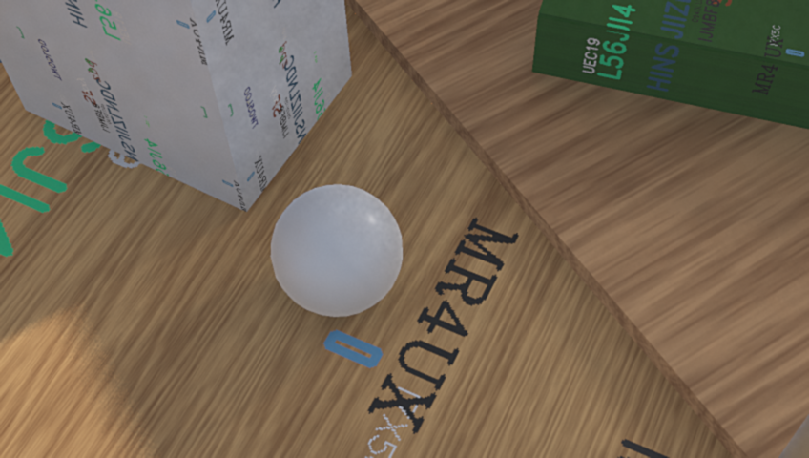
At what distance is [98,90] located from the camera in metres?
0.34

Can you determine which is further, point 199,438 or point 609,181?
point 609,181

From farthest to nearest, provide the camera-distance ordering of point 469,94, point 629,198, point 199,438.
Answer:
point 469,94, point 629,198, point 199,438

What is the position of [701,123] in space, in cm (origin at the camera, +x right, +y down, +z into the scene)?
(10.1, -3.6, 35.6)

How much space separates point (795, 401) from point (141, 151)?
221mm

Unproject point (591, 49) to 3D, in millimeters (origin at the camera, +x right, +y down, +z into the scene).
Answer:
(63, -61, 353)

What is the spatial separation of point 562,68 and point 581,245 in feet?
0.23

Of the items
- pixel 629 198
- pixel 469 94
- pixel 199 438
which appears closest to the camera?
pixel 199 438

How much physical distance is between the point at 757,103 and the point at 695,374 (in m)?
0.10

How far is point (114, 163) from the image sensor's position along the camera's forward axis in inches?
14.28

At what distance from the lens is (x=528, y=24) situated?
15.13 inches

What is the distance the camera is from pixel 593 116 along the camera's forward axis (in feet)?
1.18

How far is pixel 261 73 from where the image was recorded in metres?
0.32

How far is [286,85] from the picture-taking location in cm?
33.8

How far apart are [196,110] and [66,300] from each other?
0.08m

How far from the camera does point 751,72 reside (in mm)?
340

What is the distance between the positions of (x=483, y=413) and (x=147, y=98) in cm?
14.0

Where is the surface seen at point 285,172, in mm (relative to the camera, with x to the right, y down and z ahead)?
(-41, -19, 359)

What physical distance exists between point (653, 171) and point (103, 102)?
181 mm

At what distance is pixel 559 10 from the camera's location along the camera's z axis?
0.35 metres

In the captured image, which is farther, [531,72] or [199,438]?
[531,72]

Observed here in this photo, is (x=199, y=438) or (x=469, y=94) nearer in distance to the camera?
(x=199, y=438)

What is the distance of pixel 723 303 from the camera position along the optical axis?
0.32 meters
